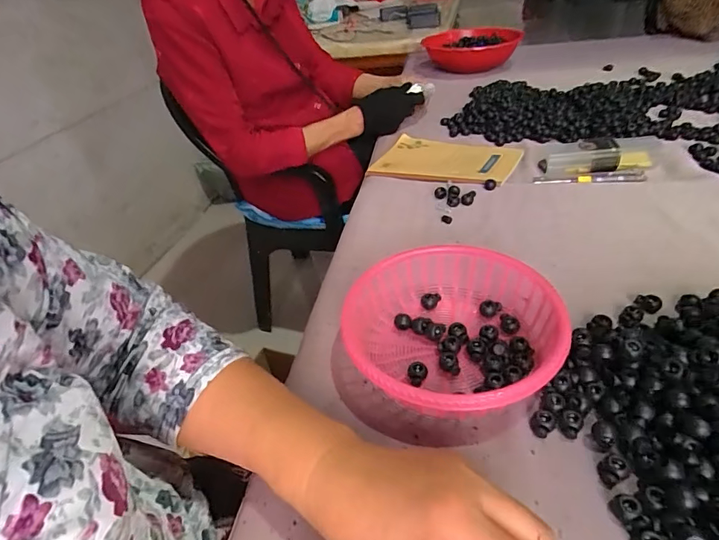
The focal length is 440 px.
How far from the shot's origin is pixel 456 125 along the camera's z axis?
0.82 m

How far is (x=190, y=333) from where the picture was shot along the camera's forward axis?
31.7cm

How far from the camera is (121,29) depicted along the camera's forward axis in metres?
1.27

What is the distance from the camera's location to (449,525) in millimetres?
197

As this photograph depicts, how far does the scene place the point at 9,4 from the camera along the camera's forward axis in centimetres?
115.9

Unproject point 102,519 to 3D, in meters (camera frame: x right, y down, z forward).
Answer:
(-0.114, 0.110, 0.194)

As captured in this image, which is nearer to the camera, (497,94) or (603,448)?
(603,448)

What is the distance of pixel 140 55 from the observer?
4.271 ft

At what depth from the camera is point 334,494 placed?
227mm

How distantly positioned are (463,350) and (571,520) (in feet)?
0.47

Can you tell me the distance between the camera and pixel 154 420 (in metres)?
0.30

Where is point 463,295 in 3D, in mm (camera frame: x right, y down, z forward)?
(100, 25, 422)

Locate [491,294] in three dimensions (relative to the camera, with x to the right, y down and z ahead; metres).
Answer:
(0.122, 0.022, 0.406)

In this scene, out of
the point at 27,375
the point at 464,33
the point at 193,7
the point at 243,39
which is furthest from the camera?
the point at 464,33

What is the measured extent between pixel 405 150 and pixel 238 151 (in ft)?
0.98

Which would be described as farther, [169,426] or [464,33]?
[464,33]

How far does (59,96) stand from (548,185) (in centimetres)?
141.9

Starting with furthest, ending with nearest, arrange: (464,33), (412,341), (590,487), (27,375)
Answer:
(464,33) → (412,341) → (590,487) → (27,375)

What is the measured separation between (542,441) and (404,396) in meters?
0.10

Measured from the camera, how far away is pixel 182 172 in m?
1.81

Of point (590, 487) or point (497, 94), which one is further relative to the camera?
point (497, 94)

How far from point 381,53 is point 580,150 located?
1411mm

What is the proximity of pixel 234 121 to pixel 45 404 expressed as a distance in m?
0.69
